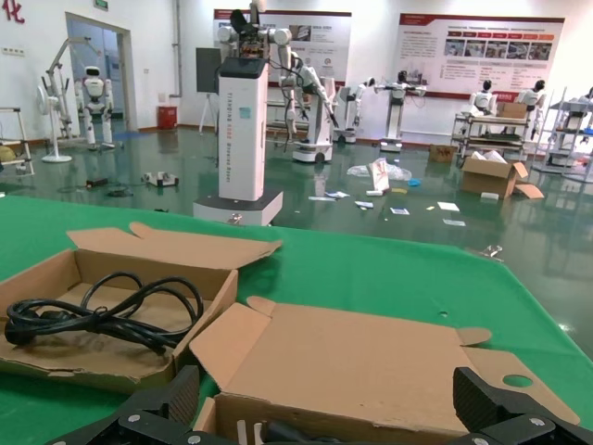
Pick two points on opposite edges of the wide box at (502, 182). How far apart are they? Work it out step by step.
True span ≈ 39.9 cm
Endpoints: (501, 198), (504, 163)
Span in pixels = √((504 - 501)² + (198 - 163)²) = 35 px
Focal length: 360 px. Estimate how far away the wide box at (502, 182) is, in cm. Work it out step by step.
Distance from the camera = focal length · true span / span in pixels = 360 · 39.9 / 35 = 410.4 cm
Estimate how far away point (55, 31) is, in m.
4.97
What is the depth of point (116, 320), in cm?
39.8
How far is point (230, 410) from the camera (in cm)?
28.6
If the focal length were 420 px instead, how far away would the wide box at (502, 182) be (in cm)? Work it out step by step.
Distance from the camera = focal length · true span / span in pixels = 420 · 39.9 / 35 = 478.8 cm
